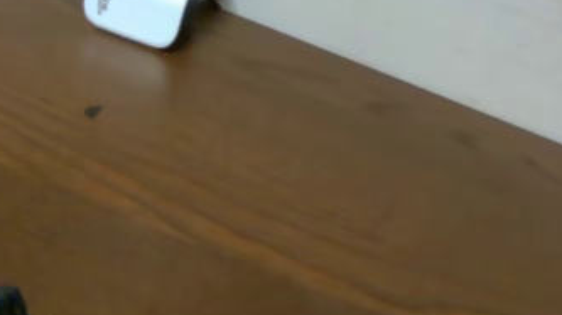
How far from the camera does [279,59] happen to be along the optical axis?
1.820ft

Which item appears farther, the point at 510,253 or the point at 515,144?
the point at 515,144

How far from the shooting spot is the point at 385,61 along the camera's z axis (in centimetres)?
59.7

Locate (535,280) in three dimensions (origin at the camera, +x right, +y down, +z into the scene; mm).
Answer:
(185, 89, 396)

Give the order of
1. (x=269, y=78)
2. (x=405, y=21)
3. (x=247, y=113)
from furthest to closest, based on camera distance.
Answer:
(x=405, y=21)
(x=269, y=78)
(x=247, y=113)

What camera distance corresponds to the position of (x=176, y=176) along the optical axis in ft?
1.21

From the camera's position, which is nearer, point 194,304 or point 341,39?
point 194,304

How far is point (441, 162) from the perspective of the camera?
492 millimetres

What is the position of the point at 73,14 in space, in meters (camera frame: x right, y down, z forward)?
(-0.189, -0.131, 0.499)

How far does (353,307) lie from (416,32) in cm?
34.6

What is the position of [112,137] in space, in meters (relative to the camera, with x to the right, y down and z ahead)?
(-0.115, -0.014, 0.379)

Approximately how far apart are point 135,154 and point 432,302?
0.22m

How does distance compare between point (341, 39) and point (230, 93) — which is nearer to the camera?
point (230, 93)

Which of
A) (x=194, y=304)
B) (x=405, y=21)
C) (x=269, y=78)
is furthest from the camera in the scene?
(x=405, y=21)

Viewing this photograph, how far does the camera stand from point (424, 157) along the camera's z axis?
0.49m

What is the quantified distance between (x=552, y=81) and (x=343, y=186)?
0.30 meters

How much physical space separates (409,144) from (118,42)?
0.906 ft

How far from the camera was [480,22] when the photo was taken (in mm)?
548

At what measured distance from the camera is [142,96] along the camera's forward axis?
0.43 meters

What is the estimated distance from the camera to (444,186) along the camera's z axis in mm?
459

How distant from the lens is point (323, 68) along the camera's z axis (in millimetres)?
573

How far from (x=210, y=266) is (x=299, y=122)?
19.0cm

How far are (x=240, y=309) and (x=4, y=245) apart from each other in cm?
12.6
